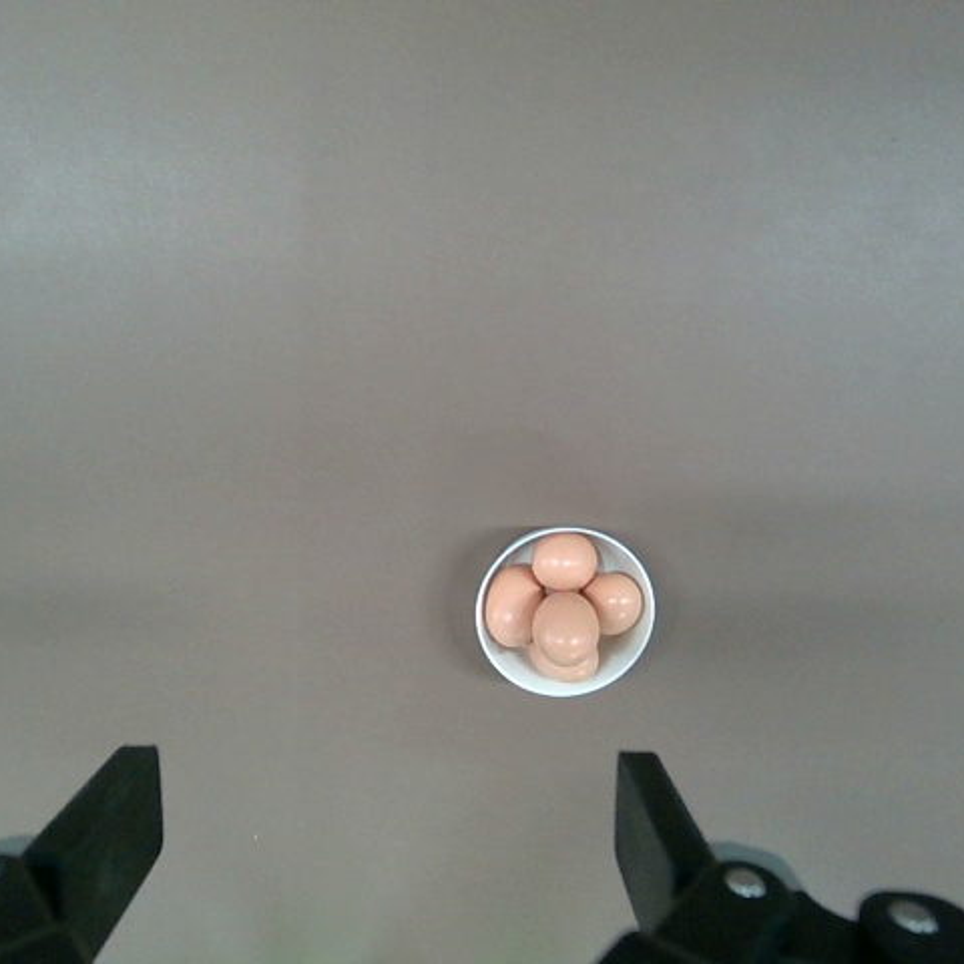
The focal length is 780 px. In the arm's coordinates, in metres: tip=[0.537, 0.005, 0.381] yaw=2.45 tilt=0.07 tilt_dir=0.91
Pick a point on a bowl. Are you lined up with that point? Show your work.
Bowl: at (617, 653)
Where the gripper would land: (424, 469)
Offset right in the image: about 0.131 m
Offset up in the image: about -0.125 m
Image right, in the arm's axes = (cos(yaw), sin(yaw)) = (cos(2.45), sin(2.45)) = (-0.770, 0.638)
Image up, in the arm's axes = (-sin(yaw), cos(yaw)) = (-0.638, -0.770)
Move = offset right * image right + offset up * image up = 0.131 * (-0.770, 0.638) + (-0.125) * (-0.638, -0.770) = (-0.021, 0.180) m
New position = tip + move = (0.537, 0.005) + (-0.021, 0.180) = (0.516, 0.185) m
Distance to move = sqrt((-0.021)^2 + 0.180^2) = 0.181 m
Lined up (within 0.02 m)? 0.181 >= 0.02, so no
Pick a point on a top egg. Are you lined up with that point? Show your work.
Top egg: at (565, 557)
Where the gripper would land: (424, 469)
Offset right in the image: about 0.090 m
Offset up in the image: about -0.050 m
Image right, in the arm's axes = (cos(yaw), sin(yaw)) = (cos(2.45), sin(2.45)) = (-0.770, 0.638)
Image up, in the arm's axes = (-sin(yaw), cos(yaw)) = (-0.638, -0.770)
Move = offset right * image right + offset up * image up = 0.090 * (-0.770, 0.638) + (-0.050) * (-0.638, -0.770) = (-0.037, 0.096) m
New position = tip + move = (0.537, 0.005) + (-0.037, 0.096) = (0.500, 0.101) m
Distance to move = sqrt((-0.037)^2 + 0.096^2) = 0.103 m
Lined up (within 0.02 m)? 0.103 >= 0.02, so no
